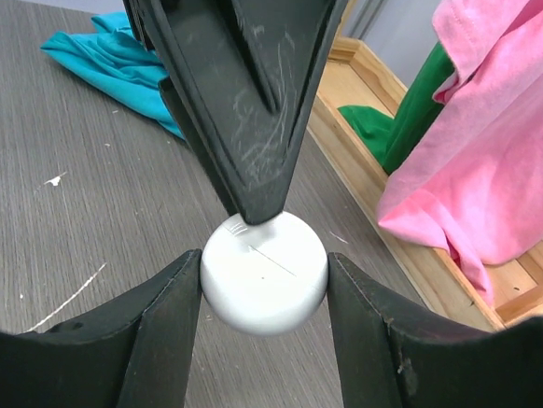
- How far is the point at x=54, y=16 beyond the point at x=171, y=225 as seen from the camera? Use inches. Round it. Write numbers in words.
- six inches
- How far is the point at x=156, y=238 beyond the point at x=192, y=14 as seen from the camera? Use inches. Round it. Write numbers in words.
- nine inches
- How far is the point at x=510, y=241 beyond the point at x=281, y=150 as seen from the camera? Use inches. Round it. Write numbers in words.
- thirteen inches
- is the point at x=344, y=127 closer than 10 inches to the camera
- no
